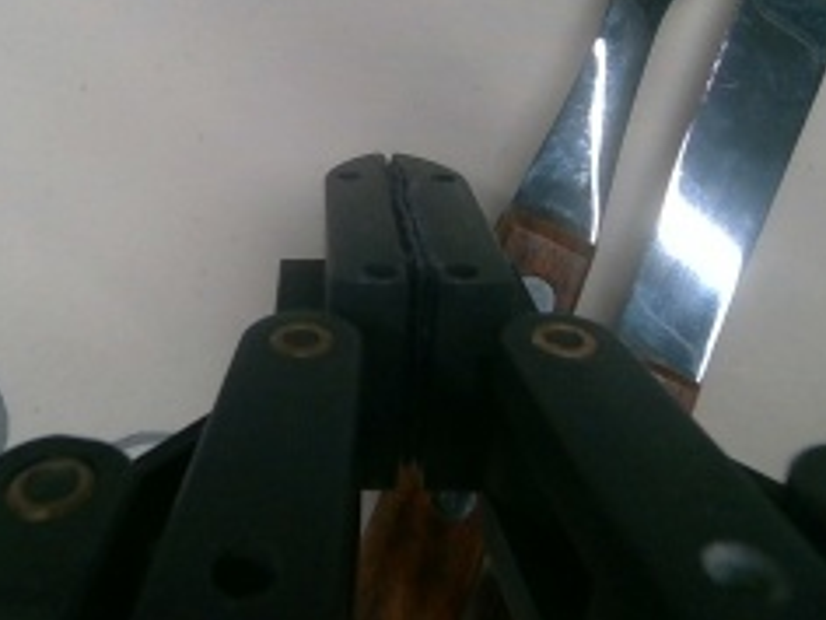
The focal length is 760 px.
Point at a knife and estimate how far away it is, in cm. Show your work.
Position in the image: (768, 68)
Edges: (718, 60), (812, 97)
Apparent size = sqrt((812 - 718)^2 + (97 - 60)^2) = 101 px
Physical size: about 1.4 cm
Distance = focal length * physical size / apparent size = 760 * 1.4 / 101 = 10.5 cm
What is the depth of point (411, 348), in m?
0.074
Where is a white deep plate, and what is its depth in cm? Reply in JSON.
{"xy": [12, 26], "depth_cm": 11.9}
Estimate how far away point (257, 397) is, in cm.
6.2
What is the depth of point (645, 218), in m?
0.110
